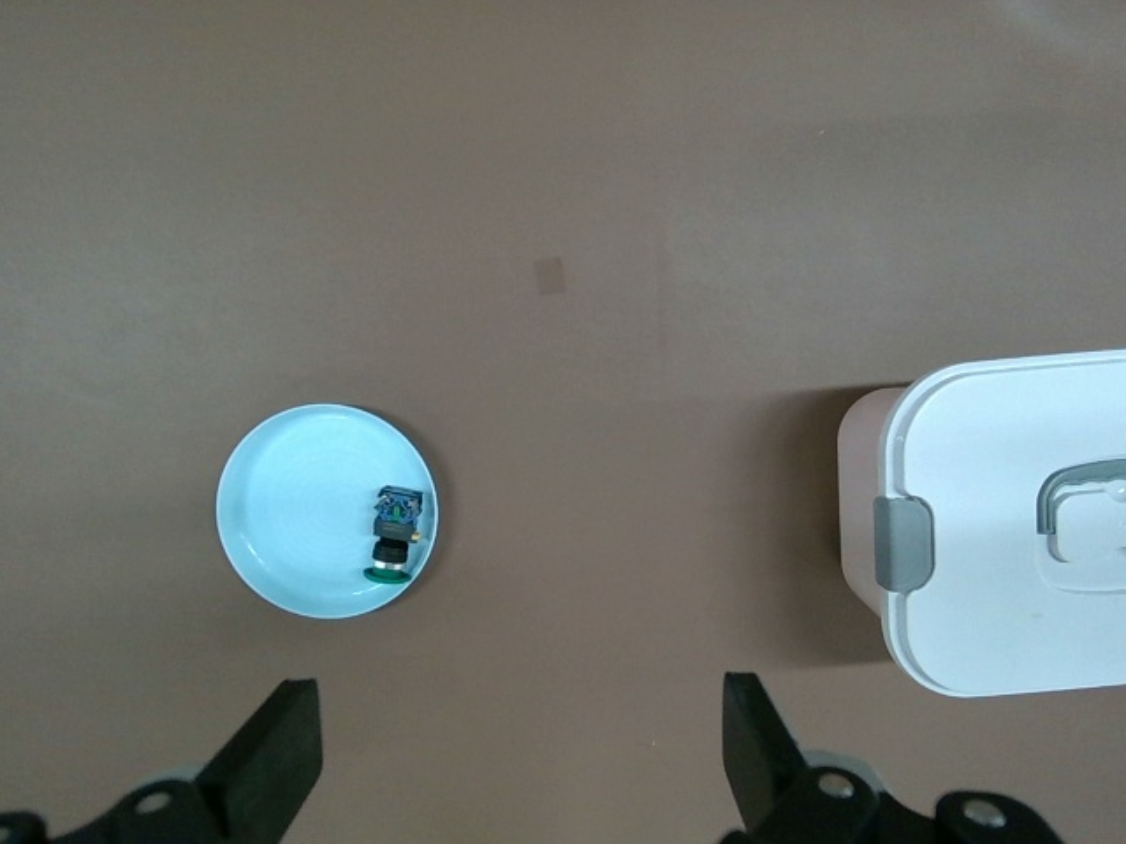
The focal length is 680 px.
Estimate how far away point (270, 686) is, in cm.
60.4
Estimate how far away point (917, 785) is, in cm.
64.0
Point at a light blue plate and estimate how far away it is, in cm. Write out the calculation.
Position in the image: (303, 479)
Edge pixels: (217, 511), (437, 511)
Size in the image = 437 - 217 = 220 px
Real size: about 18.4 cm
Distance from the camera = focal length * real size / size in the image = 680 * 18.4 / 220 = 56.9 cm
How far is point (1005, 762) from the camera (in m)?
0.642
